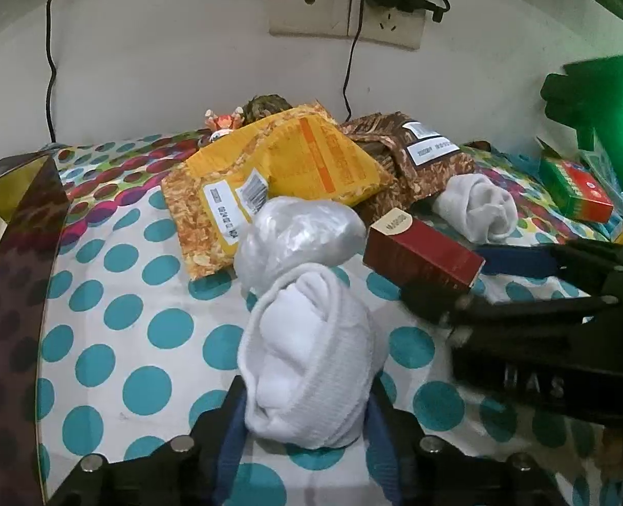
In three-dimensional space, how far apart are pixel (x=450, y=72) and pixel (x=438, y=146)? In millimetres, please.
198 mm
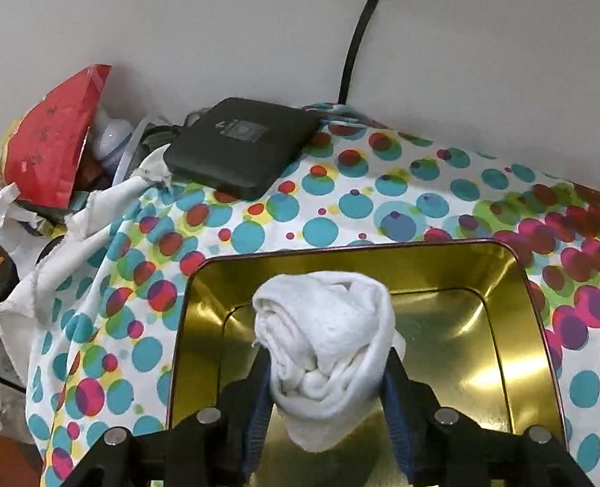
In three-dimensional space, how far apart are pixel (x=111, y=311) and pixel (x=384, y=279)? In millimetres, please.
188 mm
